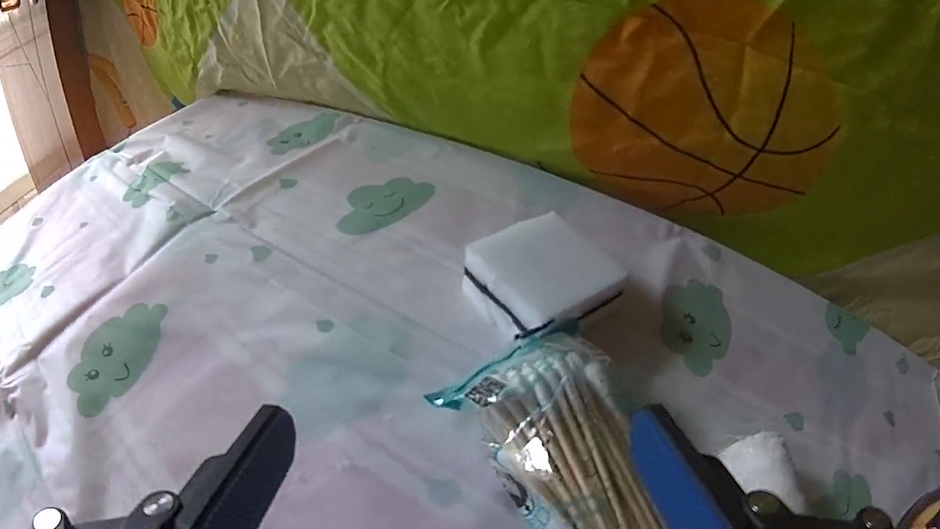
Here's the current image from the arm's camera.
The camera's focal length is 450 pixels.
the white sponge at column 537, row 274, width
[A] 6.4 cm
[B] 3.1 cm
[A]
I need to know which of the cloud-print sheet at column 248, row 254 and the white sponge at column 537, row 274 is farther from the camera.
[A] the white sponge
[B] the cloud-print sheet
[B]
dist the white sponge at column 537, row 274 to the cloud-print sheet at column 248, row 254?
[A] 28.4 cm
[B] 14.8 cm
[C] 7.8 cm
[B]
